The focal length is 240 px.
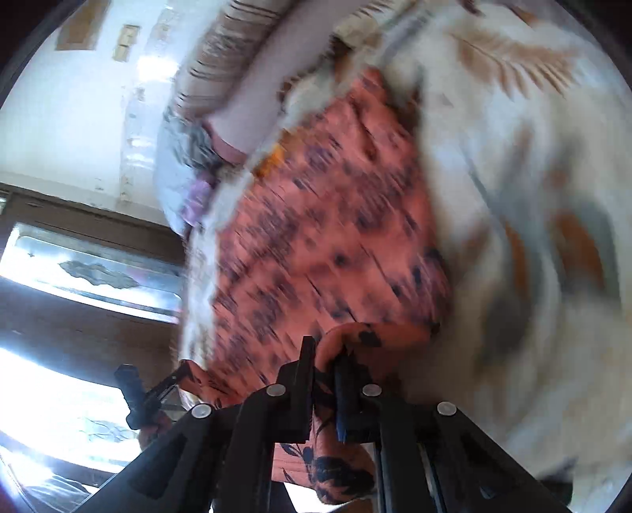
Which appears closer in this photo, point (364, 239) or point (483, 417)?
point (483, 417)

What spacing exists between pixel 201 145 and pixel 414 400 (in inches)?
34.61

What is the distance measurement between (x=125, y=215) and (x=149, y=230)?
0.21 meters

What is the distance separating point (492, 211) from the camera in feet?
0.39

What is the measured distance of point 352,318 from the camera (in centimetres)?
18.7

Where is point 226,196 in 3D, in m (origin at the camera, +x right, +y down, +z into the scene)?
(-0.298, -0.259, 0.706)

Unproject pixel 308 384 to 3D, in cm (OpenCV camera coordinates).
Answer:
(-0.4, 4.1, 8.7)

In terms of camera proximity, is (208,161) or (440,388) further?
(208,161)

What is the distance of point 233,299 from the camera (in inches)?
15.21

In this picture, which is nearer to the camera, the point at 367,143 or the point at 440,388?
the point at 440,388

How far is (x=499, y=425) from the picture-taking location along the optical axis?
0.286 ft

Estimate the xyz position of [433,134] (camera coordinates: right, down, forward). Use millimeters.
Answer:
(96, -121, 164)

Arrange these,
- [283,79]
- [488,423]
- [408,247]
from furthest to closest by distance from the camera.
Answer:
[283,79] > [408,247] > [488,423]

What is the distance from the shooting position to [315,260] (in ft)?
0.80

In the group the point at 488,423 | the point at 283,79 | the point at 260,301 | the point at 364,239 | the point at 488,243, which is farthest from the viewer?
the point at 283,79

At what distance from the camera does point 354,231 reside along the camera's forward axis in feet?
0.68

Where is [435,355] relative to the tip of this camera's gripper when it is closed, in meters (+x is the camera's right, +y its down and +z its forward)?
(0.070, 0.012, 0.003)

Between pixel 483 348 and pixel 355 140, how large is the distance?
226 millimetres

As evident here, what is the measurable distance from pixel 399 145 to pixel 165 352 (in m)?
1.43

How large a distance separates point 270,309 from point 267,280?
37 mm

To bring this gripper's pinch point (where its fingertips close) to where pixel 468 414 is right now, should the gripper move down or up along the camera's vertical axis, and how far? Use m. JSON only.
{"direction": "down", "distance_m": 0.042}

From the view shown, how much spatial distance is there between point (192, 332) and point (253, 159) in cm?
55.2

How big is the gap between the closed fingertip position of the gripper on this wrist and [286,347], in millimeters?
133

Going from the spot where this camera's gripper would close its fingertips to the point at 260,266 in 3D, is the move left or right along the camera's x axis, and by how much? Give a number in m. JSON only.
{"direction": "left", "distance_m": 0.084}

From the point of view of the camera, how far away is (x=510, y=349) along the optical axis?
96 millimetres

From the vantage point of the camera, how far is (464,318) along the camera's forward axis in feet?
0.41

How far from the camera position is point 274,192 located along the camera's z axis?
13.88 inches
